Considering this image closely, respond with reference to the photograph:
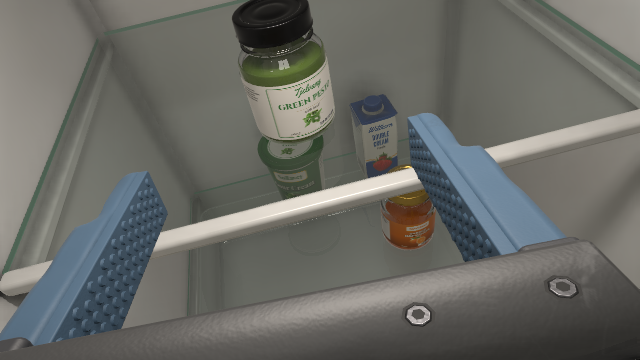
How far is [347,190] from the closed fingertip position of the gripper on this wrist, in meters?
0.11

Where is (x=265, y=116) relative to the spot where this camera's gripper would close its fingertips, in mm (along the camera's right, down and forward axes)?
(-24, -39, 129)

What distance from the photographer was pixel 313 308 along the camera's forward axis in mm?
63

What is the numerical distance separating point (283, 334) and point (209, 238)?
206 millimetres

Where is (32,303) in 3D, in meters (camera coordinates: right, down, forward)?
(-0.067, 0.029, 0.096)

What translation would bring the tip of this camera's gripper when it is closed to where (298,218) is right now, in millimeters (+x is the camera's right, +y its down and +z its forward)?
(0, 29, 108)

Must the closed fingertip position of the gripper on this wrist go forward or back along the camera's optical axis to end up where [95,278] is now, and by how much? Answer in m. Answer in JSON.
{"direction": "back", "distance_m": 0.047}

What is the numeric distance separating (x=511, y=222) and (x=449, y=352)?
0.04 metres

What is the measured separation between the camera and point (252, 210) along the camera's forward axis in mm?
261

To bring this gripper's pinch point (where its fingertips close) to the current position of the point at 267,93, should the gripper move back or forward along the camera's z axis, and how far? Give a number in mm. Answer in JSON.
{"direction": "forward", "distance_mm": 112}

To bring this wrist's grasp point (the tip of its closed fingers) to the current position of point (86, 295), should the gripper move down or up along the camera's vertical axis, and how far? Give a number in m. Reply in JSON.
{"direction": "down", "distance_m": 0.033}

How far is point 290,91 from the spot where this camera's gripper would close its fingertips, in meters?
0.12

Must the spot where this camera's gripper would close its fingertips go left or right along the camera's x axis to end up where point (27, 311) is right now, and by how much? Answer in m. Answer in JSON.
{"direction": "left", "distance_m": 0.053}

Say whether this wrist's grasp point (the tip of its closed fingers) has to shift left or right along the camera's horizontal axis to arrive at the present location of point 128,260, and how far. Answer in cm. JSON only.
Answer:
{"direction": "left", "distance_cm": 4.3}

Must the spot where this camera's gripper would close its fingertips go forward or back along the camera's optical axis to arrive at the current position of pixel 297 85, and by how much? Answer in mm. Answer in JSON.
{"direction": "forward", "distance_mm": 109}

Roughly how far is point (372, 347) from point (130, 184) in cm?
11.3

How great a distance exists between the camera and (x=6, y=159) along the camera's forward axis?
291 mm

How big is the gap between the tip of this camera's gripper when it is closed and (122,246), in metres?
0.06

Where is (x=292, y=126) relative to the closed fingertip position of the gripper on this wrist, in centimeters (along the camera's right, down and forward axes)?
(-0.5, -3.2, 13.0)

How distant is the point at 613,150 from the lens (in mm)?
351
